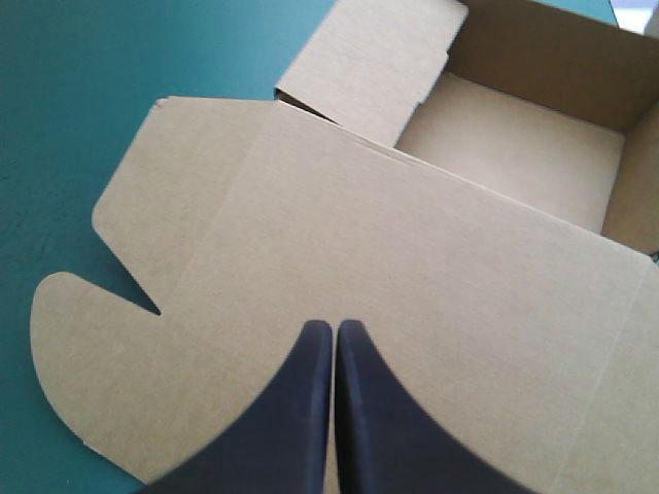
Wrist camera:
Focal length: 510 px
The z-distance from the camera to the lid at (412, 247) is 13.6 inches.
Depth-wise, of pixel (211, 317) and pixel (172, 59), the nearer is pixel (211, 317).
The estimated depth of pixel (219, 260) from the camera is 14.8 inches.
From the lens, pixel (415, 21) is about 17.8 inches away.
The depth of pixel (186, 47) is 21.8 inches.
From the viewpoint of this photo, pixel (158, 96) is 20.4 inches away.
